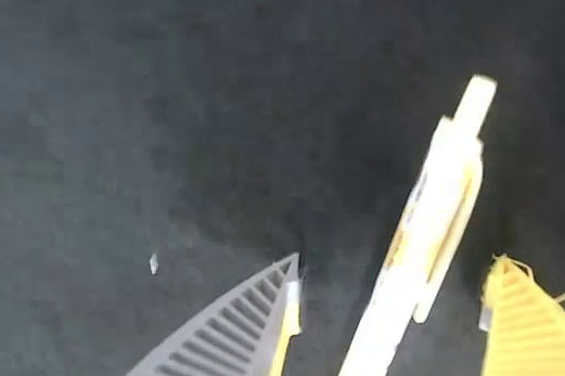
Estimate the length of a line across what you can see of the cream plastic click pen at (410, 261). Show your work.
Actual span ~ 1.6 cm
Edge pixels: (387, 252), (444, 275)
Span in pixels = sqrt((444 - 387)**2 + (275 - 252)**2) = 61 px
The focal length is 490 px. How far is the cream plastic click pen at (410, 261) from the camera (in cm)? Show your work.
Depth = focal length * actual span / span in pixels = 490 * 1.6 / 61 = 12.9 cm
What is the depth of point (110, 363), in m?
0.154
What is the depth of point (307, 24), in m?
0.111
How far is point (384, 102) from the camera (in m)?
0.114
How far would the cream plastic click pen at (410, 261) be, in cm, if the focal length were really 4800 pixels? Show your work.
Depth = focal length * actual span / span in pixels = 4800 * 1.6 / 61 = 125.9 cm
